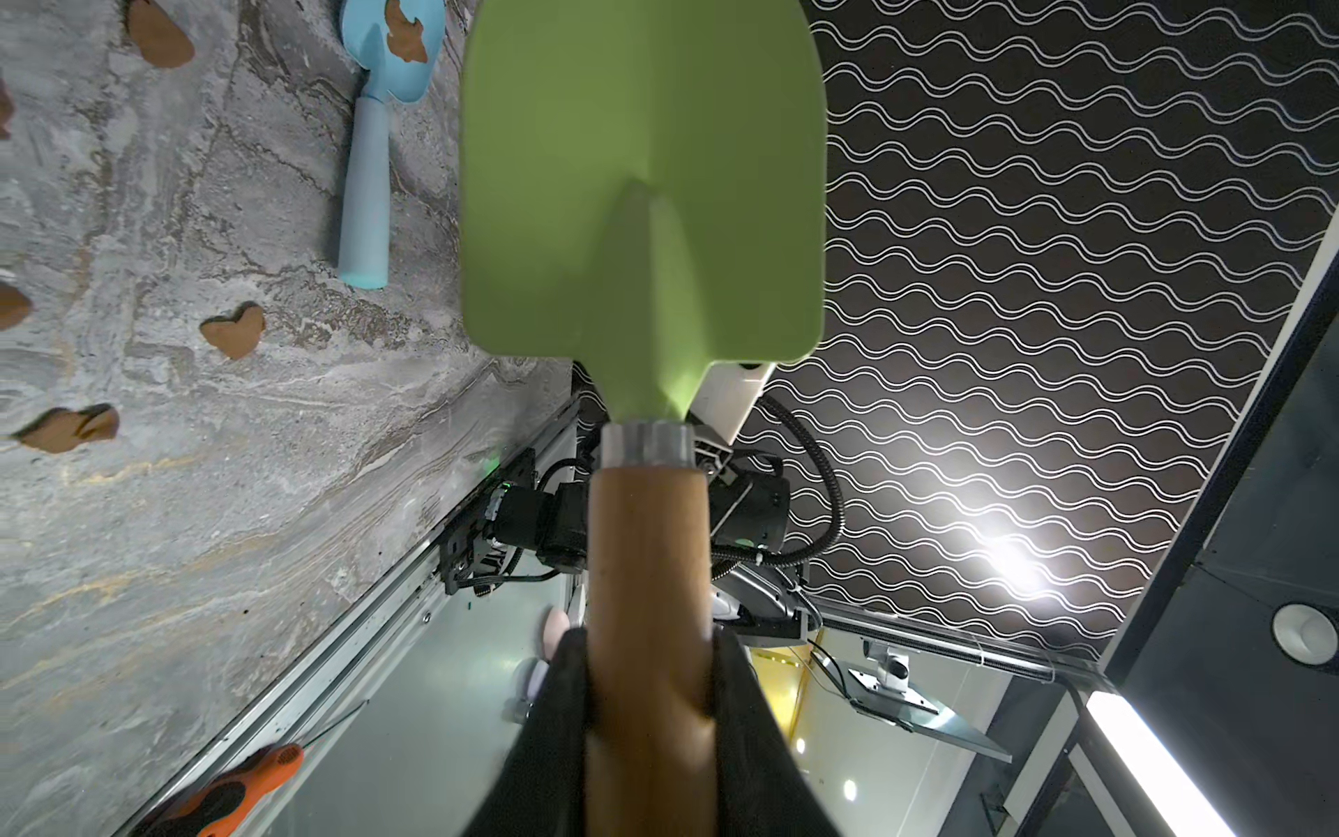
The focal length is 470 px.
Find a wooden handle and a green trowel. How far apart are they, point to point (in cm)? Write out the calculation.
Wooden handle: pixel (648, 617), depth ≈ 7.6 cm
Green trowel: pixel (644, 126), depth ≈ 9.4 cm
Gap across the image ≈ 8.4 cm
Depth gap = 9.4 - 7.6 = 1.8 cm
Distance = √(gap across the image² + depth gap²) = √(8.4² + 1.8²) = 8.6 cm
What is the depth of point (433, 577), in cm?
45.3
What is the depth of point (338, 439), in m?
0.309
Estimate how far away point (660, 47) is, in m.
0.093
